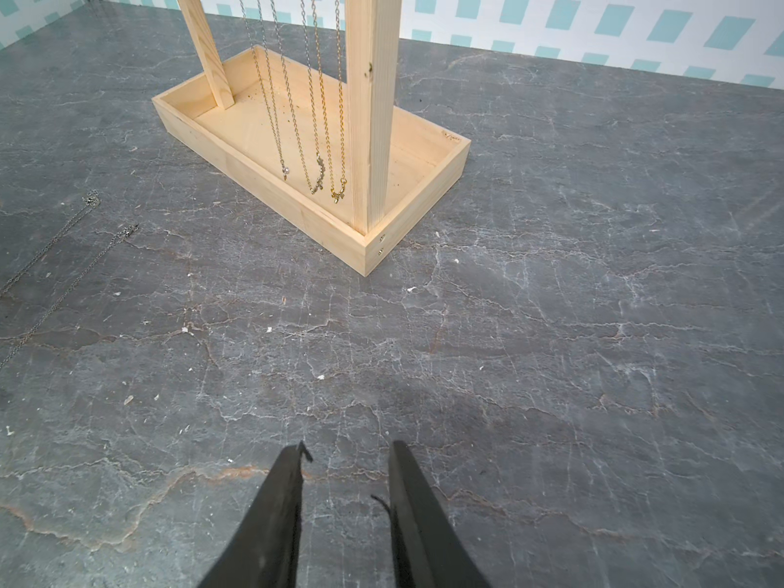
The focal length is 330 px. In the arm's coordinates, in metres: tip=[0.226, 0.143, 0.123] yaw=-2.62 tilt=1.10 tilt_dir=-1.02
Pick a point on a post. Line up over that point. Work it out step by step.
Post: at (369, 90)
Where the gripper would land: (354, 509)
Offset right in the picture: about 0.013 m
Offset up in the picture: about 0.165 m
Picture right, in the arm's axes = (cos(yaw), sin(yaw)) = (cos(-2.62), sin(-2.62)) = (-0.867, -0.498)
Picture up, in the arm's axes = (-sin(yaw), cos(yaw)) = (0.498, -0.867)
Move = offset right * picture right + offset up * picture up = 0.013 * (-0.867, -0.498) + 0.165 * (0.498, -0.867) = (0.071, -0.150) m
Target = tip + move = (0.226, 0.143) + (0.071, -0.150) = (0.297, -0.007) m
Distance to move = sqrt(0.071^2 + (-0.150)^2) = 0.166 m
Lined up before moving (within 0.02 m)? 0.166 >= 0.02, so no
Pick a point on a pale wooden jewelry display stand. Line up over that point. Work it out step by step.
Pale wooden jewelry display stand: at (405, 154)
Where the gripper would land: (354, 509)
Offset right in the picture: about 0.058 m
Offset up in the picture: about 0.297 m
Picture right, in the arm's axes = (cos(yaw), sin(yaw)) = (cos(-2.62), sin(-2.62)) = (-0.867, -0.498)
Picture up, in the arm's axes = (-sin(yaw), cos(yaw)) = (0.498, -0.867)
Move = offset right * picture right + offset up * picture up = 0.058 * (-0.867, -0.498) + 0.297 * (0.498, -0.867) = (0.098, -0.286) m
Target = tip + move = (0.226, 0.143) + (0.098, -0.286) = (0.324, -0.143) m
Distance to move = sqrt(0.098^2 + (-0.286)^2) = 0.302 m
Lined up before moving (within 0.02 m)? 0.302 >= 0.02, so no
